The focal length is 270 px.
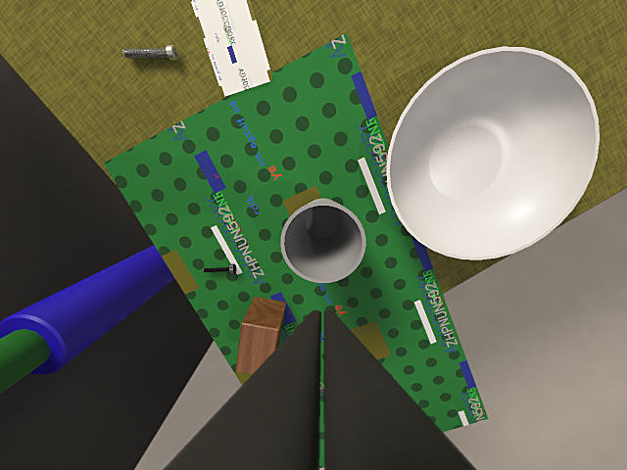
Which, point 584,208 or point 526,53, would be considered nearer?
point 526,53

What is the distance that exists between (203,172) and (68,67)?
0.166 m

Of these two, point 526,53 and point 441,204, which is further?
point 441,204

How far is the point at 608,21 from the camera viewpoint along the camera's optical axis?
24.6 centimetres

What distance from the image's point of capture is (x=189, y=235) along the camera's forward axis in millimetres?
313

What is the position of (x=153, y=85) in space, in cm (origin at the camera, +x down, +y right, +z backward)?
(-15.3, -16.4, -27.5)

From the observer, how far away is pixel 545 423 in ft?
3.709

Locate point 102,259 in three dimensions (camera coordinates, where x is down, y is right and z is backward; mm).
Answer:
(58, -493, -627)

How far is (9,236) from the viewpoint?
495 mm

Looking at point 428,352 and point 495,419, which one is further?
point 495,419

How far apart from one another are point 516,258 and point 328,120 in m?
0.992

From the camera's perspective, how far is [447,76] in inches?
9.07

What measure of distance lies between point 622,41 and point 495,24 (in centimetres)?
12.0

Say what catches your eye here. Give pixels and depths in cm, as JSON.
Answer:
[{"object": "block", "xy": [260, 333], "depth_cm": 27.8}, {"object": "bolt", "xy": [219, 269], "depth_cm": 31.5}, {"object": "card", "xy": [233, 44], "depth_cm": 26.0}, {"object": "bowl", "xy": [493, 153], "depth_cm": 27.4}, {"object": "cup", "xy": [322, 241], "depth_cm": 29.3}]

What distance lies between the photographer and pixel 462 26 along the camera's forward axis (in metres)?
0.252

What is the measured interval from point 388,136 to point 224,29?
7.45 inches

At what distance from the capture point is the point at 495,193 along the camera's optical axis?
0.284m

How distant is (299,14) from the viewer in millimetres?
254
